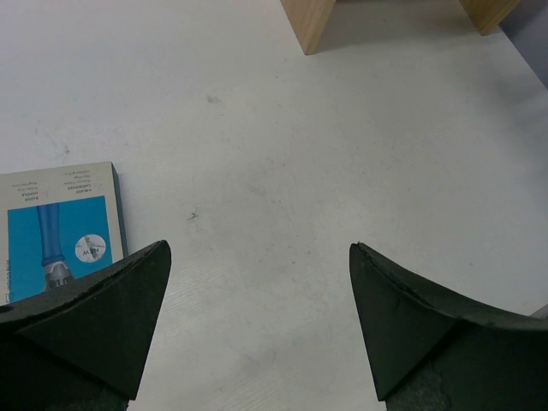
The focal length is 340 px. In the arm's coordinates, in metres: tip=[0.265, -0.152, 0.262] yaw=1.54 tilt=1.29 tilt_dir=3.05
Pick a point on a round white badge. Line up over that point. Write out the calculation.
Round white badge: pixel (90, 250)
Spot straight below the gripper: (220, 308)
Offset right in the image ~ -0.134 m
Offset up in the image ~ 0.046 m
Image right, in the arm's axes = (cos(yaw), sin(yaw)) = (cos(1.54), sin(1.54)) = (0.031, 1.000)
Image up, in the arm's axes = (-sin(yaw), cos(yaw)) = (-1.000, 0.031)
Move = offset right * image right + offset up * image up = -0.134 * (0.031, 1.000) + 0.046 * (-1.000, 0.031) = (-0.050, -0.133) m
Goal = tip + move = (0.265, -0.152) + (-0.050, -0.133) = (0.215, -0.285) m
Length of the move = sqrt((-0.050)**2 + (-0.133)**2) = 0.142 m
Lined up before the move (within 0.02 m)? 0.142 >= 0.02, so no
